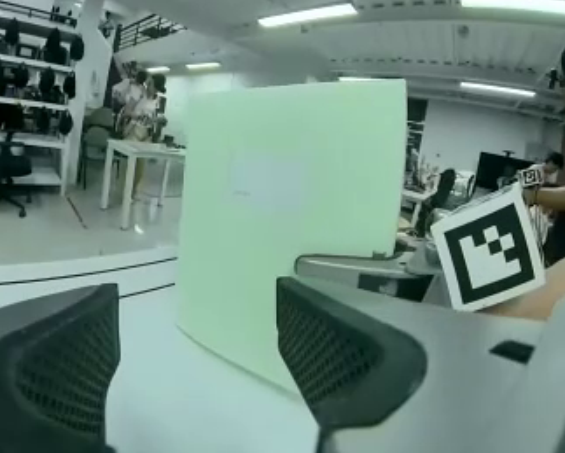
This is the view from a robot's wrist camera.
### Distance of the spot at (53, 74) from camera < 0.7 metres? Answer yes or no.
No

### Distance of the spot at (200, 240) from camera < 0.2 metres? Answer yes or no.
No

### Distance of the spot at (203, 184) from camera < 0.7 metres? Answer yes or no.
Yes

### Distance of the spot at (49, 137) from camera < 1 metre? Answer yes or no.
No

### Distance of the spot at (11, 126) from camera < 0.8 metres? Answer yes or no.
No

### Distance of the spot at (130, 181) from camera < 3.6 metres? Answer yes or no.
Yes

